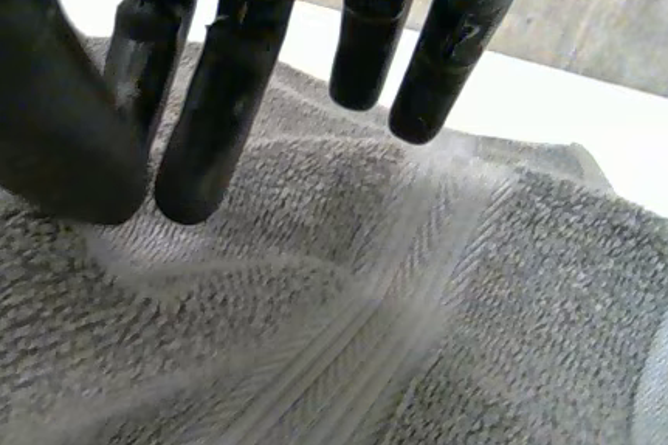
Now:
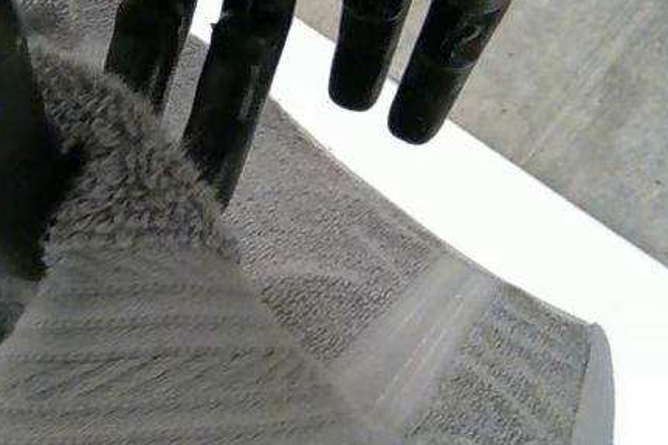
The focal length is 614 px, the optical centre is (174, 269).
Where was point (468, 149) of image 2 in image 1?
[504, 66]
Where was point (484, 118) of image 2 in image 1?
[510, 34]
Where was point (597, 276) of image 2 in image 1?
out of view
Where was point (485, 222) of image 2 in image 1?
[553, 131]
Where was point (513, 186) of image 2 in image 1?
[565, 90]
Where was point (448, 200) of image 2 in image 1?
[507, 121]
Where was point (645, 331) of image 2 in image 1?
out of view
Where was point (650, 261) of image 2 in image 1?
out of view
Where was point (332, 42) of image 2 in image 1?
[331, 9]
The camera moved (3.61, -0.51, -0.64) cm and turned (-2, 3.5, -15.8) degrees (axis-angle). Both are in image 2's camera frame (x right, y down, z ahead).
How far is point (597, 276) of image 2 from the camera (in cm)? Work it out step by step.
Match in image 1: out of view, so can't triangulate
Depth by eye: about 50.0 cm
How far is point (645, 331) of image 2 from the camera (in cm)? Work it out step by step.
Match in image 1: out of view, so can't triangulate
Depth by eye: about 45.6 cm
